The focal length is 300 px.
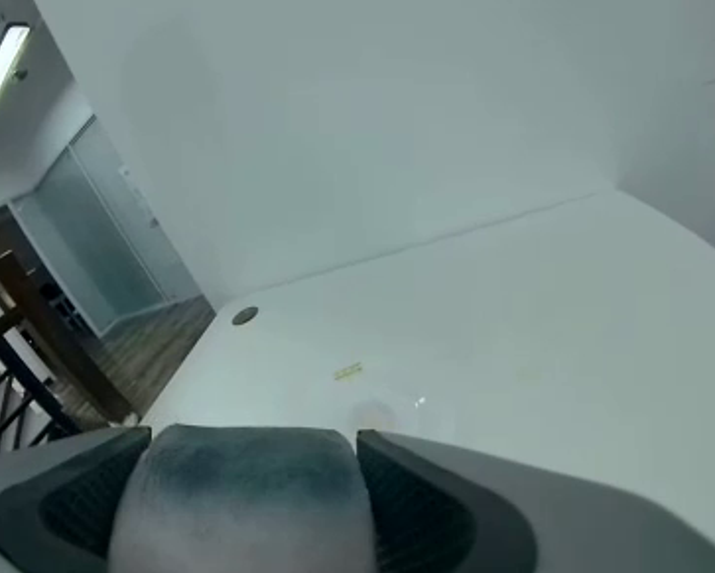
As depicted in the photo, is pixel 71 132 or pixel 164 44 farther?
pixel 71 132

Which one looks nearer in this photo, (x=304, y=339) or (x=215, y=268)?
(x=304, y=339)

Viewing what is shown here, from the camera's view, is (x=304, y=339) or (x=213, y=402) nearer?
(x=213, y=402)

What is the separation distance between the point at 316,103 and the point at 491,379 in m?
0.441

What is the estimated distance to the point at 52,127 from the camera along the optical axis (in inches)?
81.22

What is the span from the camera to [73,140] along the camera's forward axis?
2.291m

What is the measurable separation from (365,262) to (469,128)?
0.921 feet

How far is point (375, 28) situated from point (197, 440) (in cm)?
52.4

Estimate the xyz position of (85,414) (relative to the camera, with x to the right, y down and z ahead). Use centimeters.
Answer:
(-241.8, 125.5, 184.4)

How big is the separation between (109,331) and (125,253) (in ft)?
4.824

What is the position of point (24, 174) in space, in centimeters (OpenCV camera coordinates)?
(-456.3, -173.0, 232.1)

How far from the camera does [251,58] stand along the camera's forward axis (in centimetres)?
38.8

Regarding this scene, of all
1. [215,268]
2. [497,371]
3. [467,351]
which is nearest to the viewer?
[497,371]

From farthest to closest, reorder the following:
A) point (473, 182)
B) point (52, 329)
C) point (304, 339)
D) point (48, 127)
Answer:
point (48, 127) → point (52, 329) → point (473, 182) → point (304, 339)

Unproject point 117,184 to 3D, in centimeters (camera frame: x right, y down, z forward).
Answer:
(-280.7, -130.7, 268.0)

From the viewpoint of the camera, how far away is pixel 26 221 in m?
2.539

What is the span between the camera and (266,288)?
61.9 cm

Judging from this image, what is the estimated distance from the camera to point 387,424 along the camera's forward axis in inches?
10.36

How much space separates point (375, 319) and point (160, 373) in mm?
2641

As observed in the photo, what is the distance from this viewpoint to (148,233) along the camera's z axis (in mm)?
3074

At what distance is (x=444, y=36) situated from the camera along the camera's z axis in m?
0.375

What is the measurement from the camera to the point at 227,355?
444 mm

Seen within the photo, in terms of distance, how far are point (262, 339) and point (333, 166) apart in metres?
0.311
